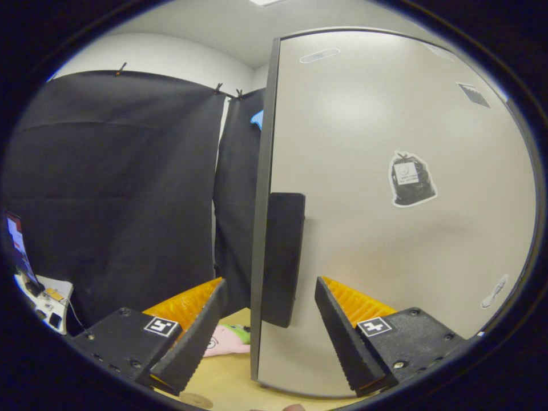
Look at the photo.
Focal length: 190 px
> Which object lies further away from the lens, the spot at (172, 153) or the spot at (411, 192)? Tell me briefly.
The spot at (172, 153) is the more distant one.
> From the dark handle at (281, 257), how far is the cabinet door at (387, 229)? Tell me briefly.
~9.4 cm
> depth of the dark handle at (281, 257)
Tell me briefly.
The dark handle at (281, 257) sits about 14.1 cm away.
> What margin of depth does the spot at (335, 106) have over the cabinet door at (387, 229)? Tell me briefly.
The gap is 2.8 cm.
